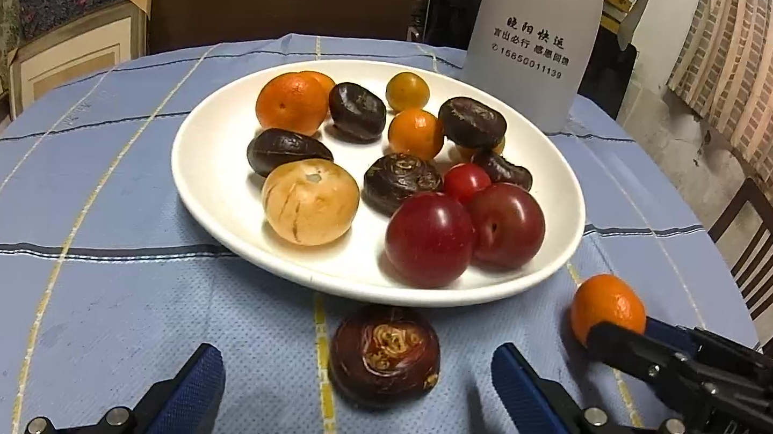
how far away is the orange at x=294, y=102 from the small red fruit at x=431, y=233
a: 1.3cm b: 12.4cm c: 5.9cm d: 2.8cm
b: 12.4cm
Can you estimate how wide the small red fruit at x=431, y=233 actually is?
a: 6.0cm b: 3.6cm
b: 3.6cm
